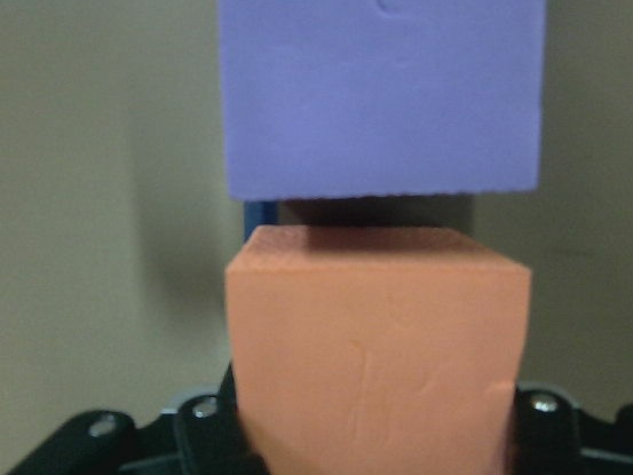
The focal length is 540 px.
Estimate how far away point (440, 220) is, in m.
0.17
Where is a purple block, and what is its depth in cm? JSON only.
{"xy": [384, 72], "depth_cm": 9.8}
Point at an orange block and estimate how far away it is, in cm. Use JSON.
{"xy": [378, 337], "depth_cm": 10.7}
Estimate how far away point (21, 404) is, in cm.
17.5
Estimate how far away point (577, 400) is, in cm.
17.3
